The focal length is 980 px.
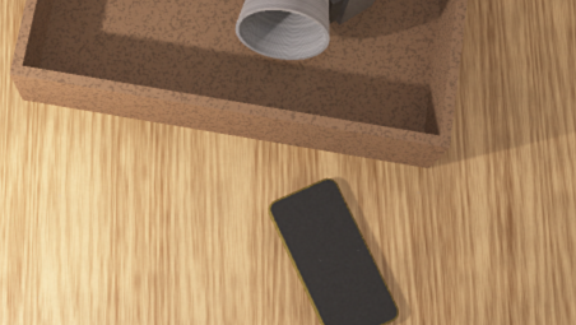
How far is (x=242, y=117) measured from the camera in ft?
2.94

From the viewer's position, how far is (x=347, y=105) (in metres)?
0.97

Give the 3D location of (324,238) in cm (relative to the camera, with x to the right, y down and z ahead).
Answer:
(3.4, 7.2, 92.9)

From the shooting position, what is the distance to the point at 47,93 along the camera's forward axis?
909 millimetres

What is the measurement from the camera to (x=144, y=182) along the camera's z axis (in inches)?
36.74

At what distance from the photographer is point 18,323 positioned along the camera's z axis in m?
0.89

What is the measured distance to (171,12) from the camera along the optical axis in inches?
38.44

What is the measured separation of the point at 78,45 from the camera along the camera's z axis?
95.8 centimetres

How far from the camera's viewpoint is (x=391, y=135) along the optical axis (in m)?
0.89

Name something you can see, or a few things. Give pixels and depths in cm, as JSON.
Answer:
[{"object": "phone", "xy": [333, 261], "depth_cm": 92.5}]
